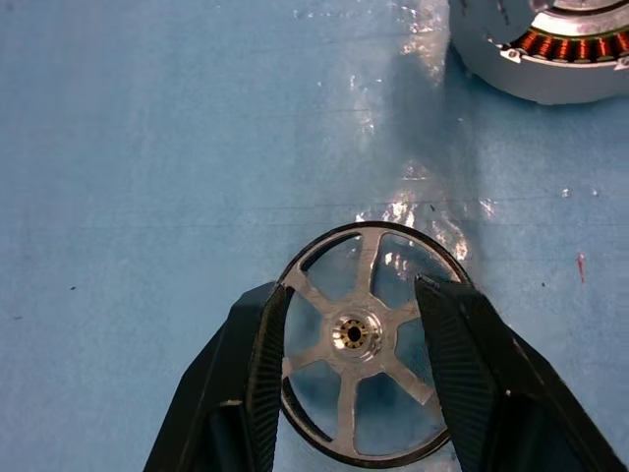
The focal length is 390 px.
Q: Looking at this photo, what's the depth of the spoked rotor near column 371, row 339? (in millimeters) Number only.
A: 139
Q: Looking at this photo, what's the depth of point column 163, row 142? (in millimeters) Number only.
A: 200
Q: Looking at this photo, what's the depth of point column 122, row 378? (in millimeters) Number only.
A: 179
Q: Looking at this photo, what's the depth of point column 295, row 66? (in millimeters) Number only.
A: 191
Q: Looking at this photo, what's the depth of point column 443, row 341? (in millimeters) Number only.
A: 87
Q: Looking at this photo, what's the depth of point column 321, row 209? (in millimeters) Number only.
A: 172
